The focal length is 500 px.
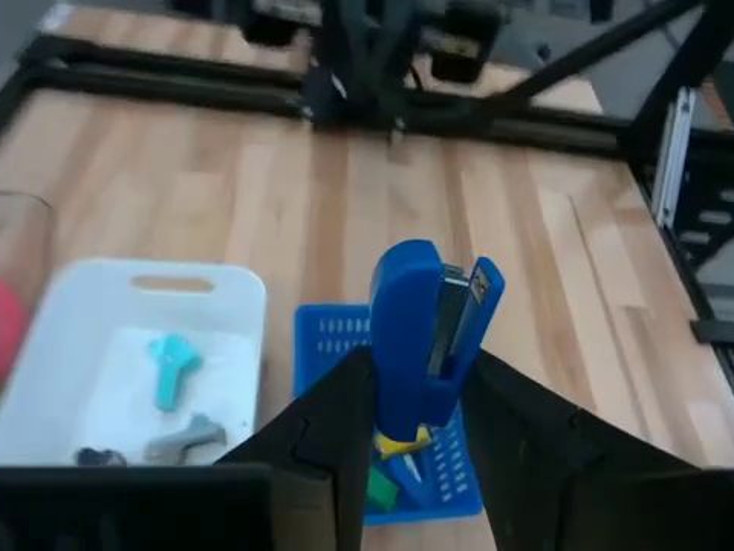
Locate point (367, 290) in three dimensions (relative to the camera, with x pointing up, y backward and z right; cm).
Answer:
(-1.3, -45.6, 0.1)

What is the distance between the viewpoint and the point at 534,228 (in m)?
0.54

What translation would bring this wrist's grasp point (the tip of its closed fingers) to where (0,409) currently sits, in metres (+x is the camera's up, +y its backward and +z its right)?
(-0.053, -0.161, -0.212)

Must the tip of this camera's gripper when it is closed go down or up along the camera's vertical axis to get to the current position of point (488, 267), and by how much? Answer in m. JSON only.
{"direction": "up", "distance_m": 0.022}

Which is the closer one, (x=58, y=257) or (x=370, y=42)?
(x=370, y=42)

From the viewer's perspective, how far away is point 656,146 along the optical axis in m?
0.60

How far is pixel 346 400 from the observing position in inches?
3.02

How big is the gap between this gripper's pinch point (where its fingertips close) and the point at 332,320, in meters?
0.27

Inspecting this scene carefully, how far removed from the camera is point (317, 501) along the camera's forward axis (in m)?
0.05

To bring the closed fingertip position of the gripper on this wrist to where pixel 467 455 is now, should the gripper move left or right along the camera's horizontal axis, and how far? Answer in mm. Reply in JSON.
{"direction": "right", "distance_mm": 53}

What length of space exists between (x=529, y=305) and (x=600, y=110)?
1.206ft

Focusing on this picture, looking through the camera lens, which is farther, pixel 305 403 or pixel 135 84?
pixel 135 84

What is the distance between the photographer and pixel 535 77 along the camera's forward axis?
0.55 meters

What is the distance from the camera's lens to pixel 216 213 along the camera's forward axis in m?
0.49

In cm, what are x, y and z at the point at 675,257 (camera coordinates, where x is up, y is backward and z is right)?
(2.0, -54.1, 34.3)

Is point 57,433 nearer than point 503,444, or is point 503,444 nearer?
point 503,444

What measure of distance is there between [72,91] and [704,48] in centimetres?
69.7

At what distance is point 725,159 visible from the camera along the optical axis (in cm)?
63.8

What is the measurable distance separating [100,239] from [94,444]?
7.56 inches

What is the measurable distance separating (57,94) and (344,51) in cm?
39.0

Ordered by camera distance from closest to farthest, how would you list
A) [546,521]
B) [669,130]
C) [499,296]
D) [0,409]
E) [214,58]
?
[546,521]
[499,296]
[0,409]
[669,130]
[214,58]

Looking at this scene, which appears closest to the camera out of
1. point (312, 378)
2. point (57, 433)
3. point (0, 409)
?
point (0, 409)

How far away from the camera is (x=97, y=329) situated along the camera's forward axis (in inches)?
14.66

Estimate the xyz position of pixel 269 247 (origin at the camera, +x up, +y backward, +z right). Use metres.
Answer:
(0.027, -0.470, -0.091)

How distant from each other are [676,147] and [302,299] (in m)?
0.46

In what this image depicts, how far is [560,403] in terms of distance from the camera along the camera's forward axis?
0.249 ft

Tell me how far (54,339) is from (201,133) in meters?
0.30
